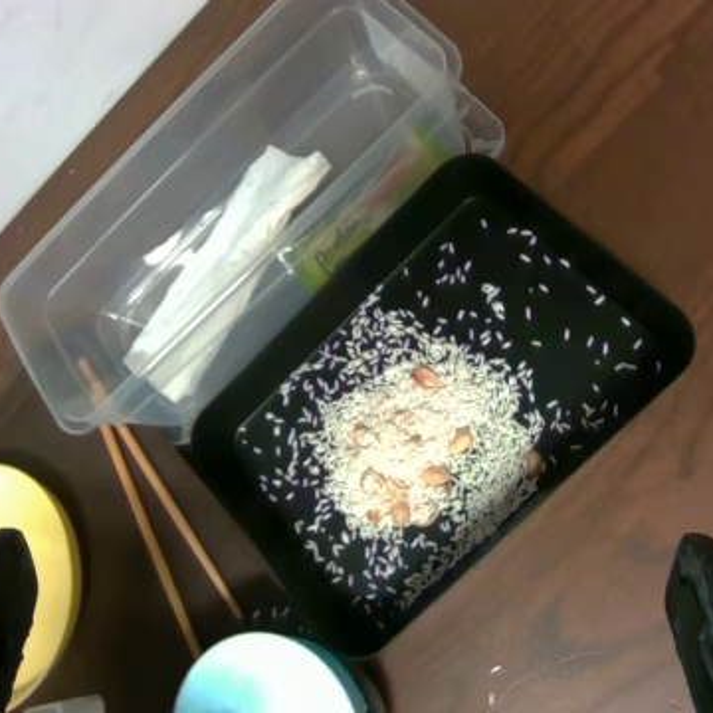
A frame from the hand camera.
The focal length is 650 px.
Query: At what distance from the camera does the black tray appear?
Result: 38 cm.
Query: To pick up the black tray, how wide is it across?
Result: 19 cm.
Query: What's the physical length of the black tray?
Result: 29 cm.
